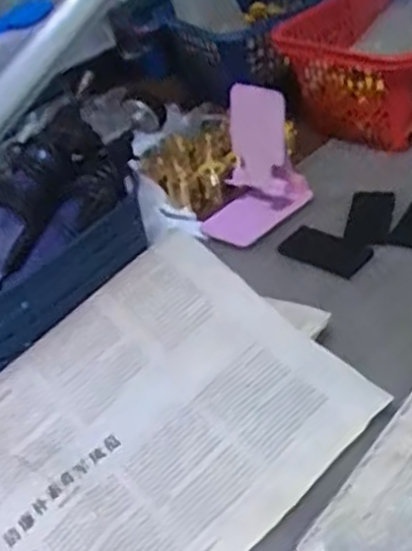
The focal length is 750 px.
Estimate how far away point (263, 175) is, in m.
0.659
